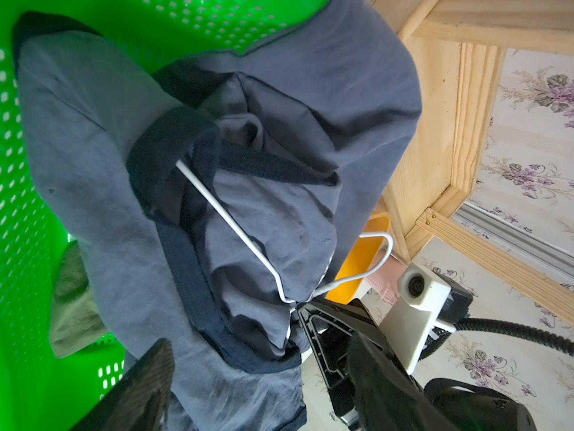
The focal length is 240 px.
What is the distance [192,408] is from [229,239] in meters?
0.112

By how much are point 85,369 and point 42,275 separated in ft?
0.487

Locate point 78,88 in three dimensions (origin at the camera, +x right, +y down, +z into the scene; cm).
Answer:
(-8.2, -4.7, 8.7)

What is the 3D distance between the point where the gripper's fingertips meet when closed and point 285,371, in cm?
14.6

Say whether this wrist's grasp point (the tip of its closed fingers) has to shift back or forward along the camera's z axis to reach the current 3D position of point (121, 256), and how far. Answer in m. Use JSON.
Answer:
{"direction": "forward", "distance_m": 0.021}

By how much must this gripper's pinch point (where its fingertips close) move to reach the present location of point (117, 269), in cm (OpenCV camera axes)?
(-7.8, -2.3, 2.2)

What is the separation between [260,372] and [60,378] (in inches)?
7.81

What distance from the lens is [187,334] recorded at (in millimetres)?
149

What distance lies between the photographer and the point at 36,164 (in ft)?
0.317

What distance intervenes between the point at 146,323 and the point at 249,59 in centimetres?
15.1

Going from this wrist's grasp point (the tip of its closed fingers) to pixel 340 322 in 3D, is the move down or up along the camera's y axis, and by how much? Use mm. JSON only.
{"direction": "down", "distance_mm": 44}

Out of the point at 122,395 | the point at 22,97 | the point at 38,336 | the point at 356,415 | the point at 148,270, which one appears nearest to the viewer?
the point at 122,395

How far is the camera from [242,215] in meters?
0.151

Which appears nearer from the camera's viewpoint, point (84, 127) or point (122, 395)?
point (122, 395)

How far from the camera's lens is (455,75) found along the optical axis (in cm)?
39.6

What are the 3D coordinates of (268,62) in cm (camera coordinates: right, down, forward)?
(-1.1, -7.8, 13.1)

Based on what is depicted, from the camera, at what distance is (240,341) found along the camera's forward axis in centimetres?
17.6

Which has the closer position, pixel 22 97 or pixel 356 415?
pixel 22 97

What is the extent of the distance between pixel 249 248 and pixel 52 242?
0.141m

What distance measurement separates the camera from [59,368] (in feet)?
0.676

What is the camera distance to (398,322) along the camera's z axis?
244mm

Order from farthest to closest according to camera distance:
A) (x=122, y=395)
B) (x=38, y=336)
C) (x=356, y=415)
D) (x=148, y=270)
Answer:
(x=356, y=415)
(x=38, y=336)
(x=148, y=270)
(x=122, y=395)

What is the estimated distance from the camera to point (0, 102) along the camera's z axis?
80mm

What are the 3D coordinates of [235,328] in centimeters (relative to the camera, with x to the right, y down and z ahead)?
(-3.8, 7.7, 17.3)

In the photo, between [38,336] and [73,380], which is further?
[73,380]

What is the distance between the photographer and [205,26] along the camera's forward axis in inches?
5.40

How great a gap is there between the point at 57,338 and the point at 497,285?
94.6 cm
